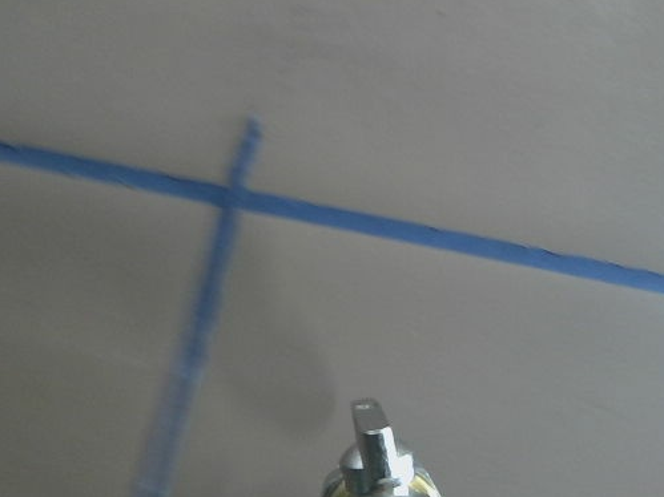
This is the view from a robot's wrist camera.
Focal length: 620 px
Measure how far the surface at 234,64 and the surface at 552,496 are from each other.
(a) 11.3 cm (b) 2.3 cm (c) 24.9 cm (d) 5.2 cm
c
Measure how far the surface at 582,386 and the surface at 526,254 are from each other.
(a) 6.7 cm (b) 4.6 cm (c) 3.1 cm
a
Measure how far the surface at 56,484 and the surface at 153,423 are from each other.
(a) 14.3 cm (b) 4.7 cm (c) 8.2 cm
b
Report the depth value at the surface at 556,215.
(a) 29.5 cm (b) 11.3 cm (c) 7.0 cm (d) 18.2 cm
a
How far does the camera sit from the surface at 552,496?
(a) 16.9 cm (b) 27.5 cm
b
Looking at this photo, what's the depth of the surface at 526,254?
(a) 46.7 cm (b) 121.3 cm (c) 29.0 cm (d) 75.3 cm
c
